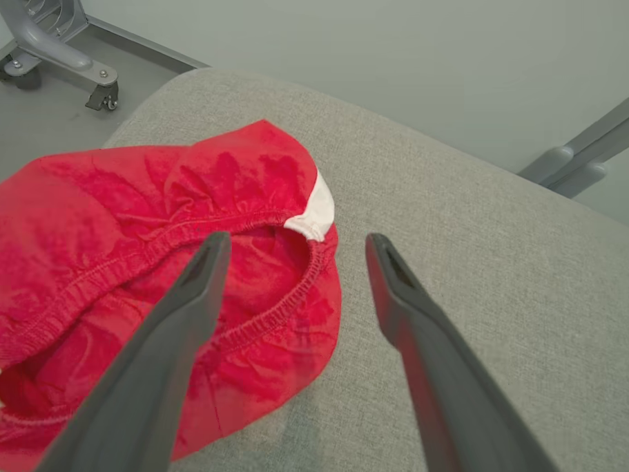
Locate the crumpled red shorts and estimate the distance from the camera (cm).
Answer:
[121,264], 18.3 cm

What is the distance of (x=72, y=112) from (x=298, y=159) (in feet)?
2.056

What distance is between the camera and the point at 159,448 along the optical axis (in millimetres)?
60

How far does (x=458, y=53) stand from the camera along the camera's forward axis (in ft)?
1.666

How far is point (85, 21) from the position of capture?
2.191ft

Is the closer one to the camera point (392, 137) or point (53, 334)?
point (53, 334)

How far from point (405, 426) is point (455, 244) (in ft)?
0.444

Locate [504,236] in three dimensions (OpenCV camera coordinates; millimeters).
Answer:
(155, 0, 287)

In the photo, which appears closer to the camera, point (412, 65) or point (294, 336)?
point (294, 336)

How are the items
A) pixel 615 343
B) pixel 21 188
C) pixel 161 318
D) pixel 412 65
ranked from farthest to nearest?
pixel 412 65 > pixel 615 343 > pixel 21 188 > pixel 161 318

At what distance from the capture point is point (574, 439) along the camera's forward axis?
0.743 feet

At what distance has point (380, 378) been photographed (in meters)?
0.213

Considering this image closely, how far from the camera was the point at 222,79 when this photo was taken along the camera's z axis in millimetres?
305

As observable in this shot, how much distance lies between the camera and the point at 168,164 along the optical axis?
19.9cm

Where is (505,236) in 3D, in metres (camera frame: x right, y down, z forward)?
(0.155, 0.000, 0.287)

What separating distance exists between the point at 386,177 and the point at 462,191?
7.1cm

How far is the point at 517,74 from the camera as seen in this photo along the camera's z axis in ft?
1.668
